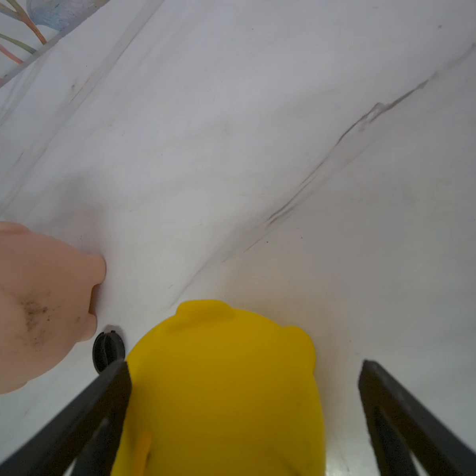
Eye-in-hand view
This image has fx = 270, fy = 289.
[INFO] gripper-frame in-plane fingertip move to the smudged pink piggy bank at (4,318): left by 0.163 m and down by 0.044 m
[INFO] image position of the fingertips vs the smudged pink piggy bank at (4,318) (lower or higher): lower
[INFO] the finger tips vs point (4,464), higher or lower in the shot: higher
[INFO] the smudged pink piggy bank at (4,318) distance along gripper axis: 0.072 m
